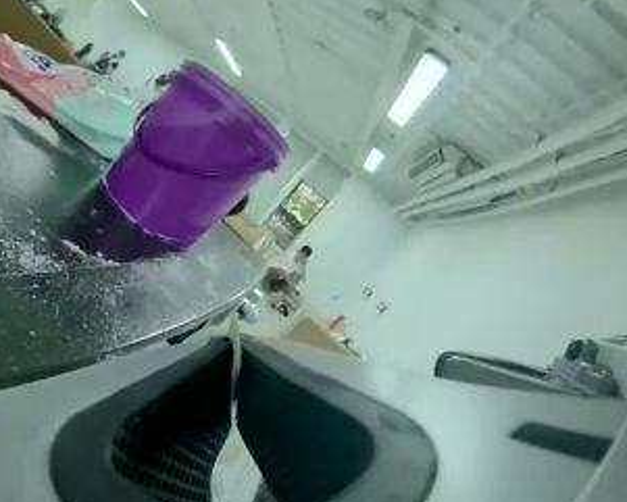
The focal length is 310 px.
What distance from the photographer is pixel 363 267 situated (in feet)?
16.858

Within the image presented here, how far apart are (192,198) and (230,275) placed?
0.124 meters

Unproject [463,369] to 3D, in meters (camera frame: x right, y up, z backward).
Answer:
(0.109, -0.086, -0.229)

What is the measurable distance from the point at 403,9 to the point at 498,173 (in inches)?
62.31

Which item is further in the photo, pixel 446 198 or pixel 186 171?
pixel 446 198

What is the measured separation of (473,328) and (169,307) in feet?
8.184

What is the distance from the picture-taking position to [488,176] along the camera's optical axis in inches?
101.03

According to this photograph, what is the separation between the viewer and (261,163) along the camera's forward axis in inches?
12.23

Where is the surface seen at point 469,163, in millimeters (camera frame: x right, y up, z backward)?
(1673, 846, -3245)

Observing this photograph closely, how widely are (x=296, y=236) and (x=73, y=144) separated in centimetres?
489.5

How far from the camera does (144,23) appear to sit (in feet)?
12.365

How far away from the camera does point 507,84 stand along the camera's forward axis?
1.979 m

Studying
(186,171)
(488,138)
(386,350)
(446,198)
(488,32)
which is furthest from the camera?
(446,198)

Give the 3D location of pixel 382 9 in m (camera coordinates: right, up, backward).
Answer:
(0.553, 1.547, -1.759)

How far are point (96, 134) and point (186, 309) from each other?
0.255m

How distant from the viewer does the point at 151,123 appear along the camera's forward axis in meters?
0.263

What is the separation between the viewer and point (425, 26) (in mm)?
1711

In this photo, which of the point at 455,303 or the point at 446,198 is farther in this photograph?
the point at 446,198

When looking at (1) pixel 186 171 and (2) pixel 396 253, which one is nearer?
(1) pixel 186 171

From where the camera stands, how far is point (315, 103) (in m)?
4.626

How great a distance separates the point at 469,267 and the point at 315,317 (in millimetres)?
1514

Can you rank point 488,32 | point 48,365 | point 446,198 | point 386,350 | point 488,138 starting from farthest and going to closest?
point 446,198, point 386,350, point 488,138, point 488,32, point 48,365

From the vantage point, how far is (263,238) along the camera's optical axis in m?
5.171
